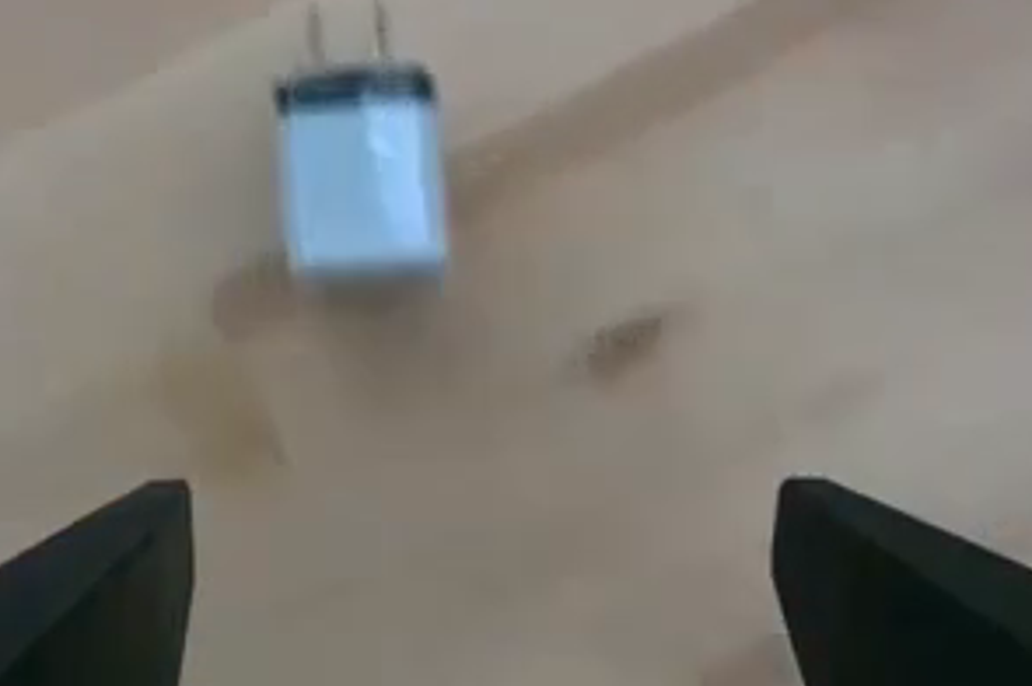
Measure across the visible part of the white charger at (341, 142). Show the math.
True size ≈ 2.8 cm
Edge pixels: (273, 146), (437, 137)
Size in pixels = √((437 − 273)² + (146 − 137)²) = 164 px
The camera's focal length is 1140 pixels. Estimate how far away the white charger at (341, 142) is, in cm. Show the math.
Distance = focal length × true size ÷ size in pixels = 1140 × 2.8 ÷ 164 = 19.5 cm
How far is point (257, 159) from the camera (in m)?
0.214
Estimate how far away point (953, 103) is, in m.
0.218
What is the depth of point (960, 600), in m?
0.078
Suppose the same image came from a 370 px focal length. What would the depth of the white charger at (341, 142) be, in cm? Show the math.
Distance = focal length × true size ÷ size in pixels = 370 × 2.8 ÷ 164 = 6.3 cm
